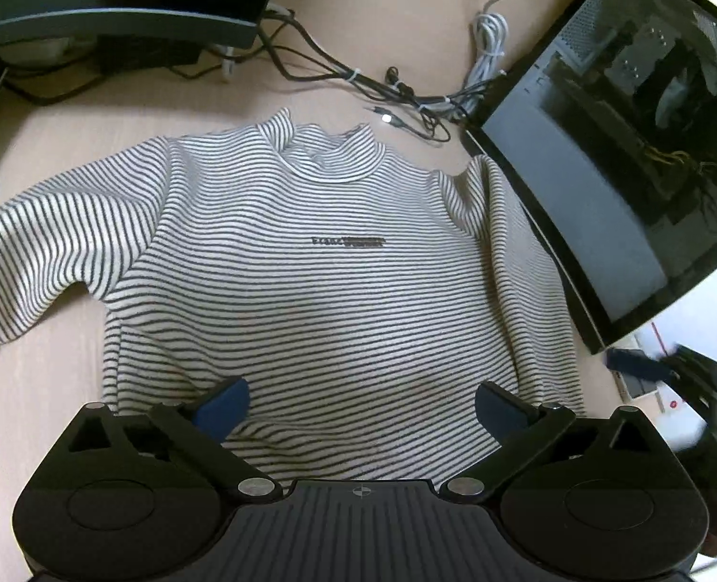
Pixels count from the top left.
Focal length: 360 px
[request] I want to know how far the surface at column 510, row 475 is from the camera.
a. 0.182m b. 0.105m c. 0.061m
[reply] c.
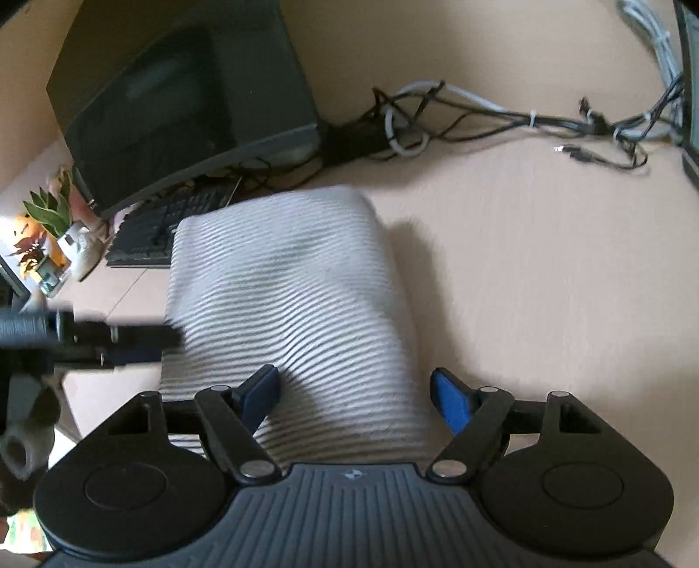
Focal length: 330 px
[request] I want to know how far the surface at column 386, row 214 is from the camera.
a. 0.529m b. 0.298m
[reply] b.
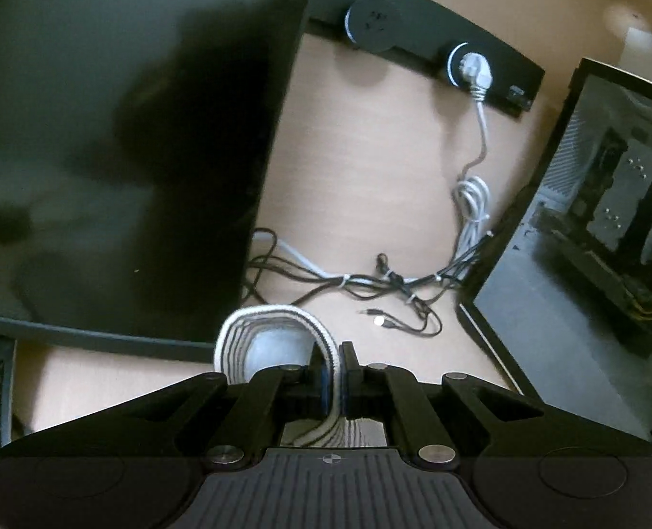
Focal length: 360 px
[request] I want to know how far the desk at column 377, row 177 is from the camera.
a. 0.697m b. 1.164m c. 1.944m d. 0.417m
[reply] d.
